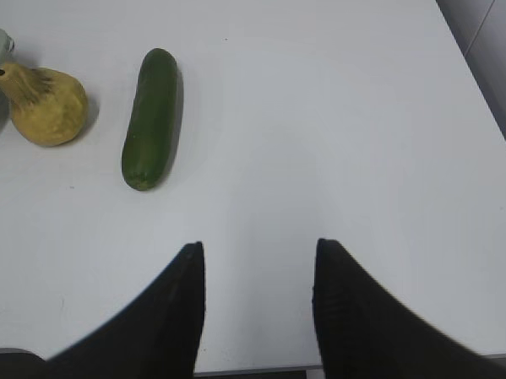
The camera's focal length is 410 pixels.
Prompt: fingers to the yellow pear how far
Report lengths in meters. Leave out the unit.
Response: 0.346

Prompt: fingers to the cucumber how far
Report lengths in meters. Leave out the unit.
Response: 0.284

